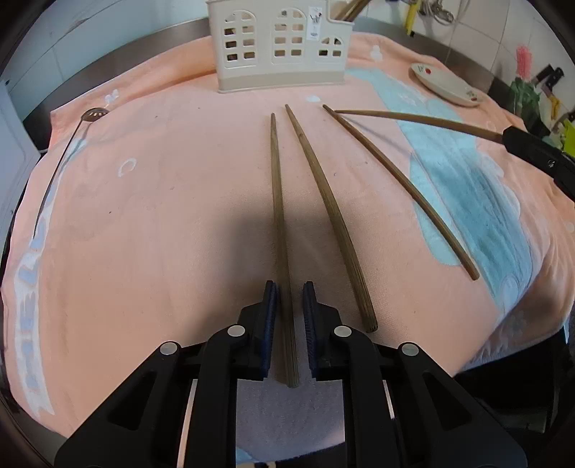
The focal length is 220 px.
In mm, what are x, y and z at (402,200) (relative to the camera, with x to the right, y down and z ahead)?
(92, -26, 164)

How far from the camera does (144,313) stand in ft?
0.368

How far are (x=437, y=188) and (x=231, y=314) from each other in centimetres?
20.3

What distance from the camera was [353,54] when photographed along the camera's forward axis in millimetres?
345

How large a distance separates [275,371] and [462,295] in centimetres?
14.1

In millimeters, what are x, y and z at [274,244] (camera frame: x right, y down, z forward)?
(-10, 8, 140)

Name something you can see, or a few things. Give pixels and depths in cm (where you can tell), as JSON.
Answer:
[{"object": "long slotted spoon", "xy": [95, 113]}, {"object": "brown chopstick", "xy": [279, 202], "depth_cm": 15.7}, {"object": "peach towel", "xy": [162, 216], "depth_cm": 14.8}]

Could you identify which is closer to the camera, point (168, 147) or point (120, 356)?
point (120, 356)

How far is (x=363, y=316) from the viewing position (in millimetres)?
118

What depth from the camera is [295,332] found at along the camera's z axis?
11.4 cm

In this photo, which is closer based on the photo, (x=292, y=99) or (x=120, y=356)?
(x=120, y=356)

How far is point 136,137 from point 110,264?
0.542 ft

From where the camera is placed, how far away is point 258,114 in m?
0.218

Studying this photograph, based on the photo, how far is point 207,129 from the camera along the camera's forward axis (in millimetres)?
204

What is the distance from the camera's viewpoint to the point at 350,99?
25.1 centimetres

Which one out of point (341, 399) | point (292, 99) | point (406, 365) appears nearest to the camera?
point (406, 365)

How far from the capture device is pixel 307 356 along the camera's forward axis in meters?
0.107
